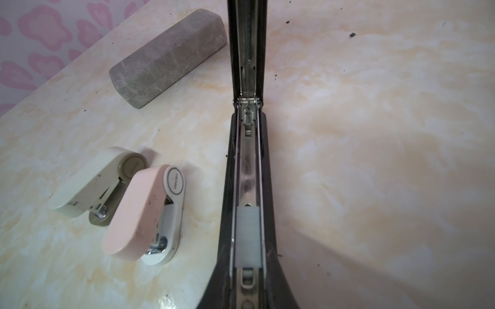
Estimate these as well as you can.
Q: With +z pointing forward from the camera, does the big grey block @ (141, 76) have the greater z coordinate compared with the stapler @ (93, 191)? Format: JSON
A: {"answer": "yes"}
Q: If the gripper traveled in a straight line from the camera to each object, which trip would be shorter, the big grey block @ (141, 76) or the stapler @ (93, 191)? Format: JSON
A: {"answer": "the stapler"}
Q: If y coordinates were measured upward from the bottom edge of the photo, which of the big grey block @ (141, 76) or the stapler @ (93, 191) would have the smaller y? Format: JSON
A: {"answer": "the stapler"}
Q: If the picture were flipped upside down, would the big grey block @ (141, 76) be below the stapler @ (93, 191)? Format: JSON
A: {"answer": "yes"}
